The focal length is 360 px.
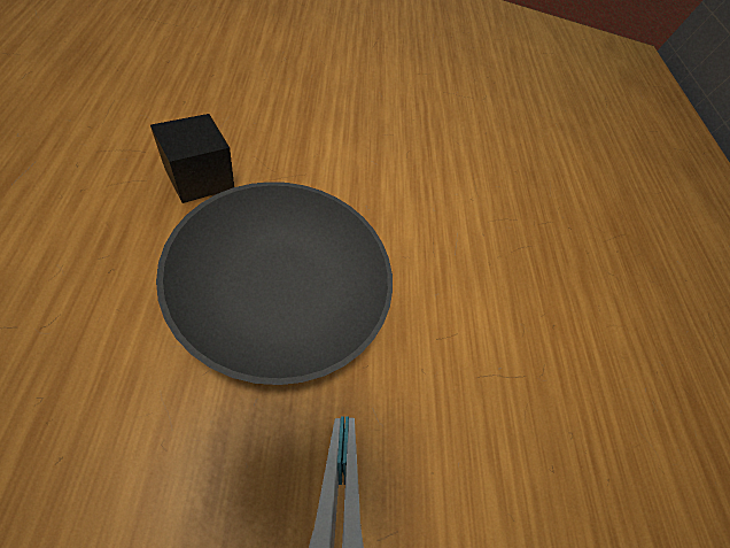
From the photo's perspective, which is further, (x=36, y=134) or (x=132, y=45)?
(x=132, y=45)

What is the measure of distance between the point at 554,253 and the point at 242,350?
0.805 ft

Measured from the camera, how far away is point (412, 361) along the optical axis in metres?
0.220

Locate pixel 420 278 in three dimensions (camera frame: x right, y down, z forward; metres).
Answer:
(0.038, 0.003, 0.251)

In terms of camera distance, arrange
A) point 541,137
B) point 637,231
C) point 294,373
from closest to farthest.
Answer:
point 294,373, point 637,231, point 541,137

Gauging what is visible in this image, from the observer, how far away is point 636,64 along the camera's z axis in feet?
1.660

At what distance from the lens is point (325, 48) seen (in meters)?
0.356

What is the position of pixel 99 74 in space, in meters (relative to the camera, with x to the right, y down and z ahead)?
(-0.199, -0.150, 0.274)

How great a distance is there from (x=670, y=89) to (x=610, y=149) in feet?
0.738

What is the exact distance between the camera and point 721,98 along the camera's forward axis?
1.540 feet

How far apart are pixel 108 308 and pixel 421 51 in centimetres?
38.3

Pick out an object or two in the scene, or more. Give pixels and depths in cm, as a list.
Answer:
- block (194, 156): 21.1 cm
- bowl (274, 283): 22.0 cm

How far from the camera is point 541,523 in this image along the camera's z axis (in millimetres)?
193

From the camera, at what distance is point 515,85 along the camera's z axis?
1.327ft

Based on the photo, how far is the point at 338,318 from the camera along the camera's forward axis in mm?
216

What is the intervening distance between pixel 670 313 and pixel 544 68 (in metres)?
0.318

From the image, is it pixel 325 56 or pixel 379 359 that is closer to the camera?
pixel 379 359

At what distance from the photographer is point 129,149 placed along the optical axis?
247 mm
